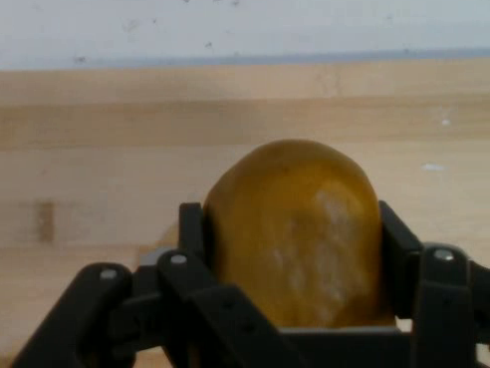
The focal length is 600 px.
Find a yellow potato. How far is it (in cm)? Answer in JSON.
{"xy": [299, 234], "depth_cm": 15.5}
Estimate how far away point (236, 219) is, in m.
0.163
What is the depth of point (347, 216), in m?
0.158
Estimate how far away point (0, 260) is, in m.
0.285
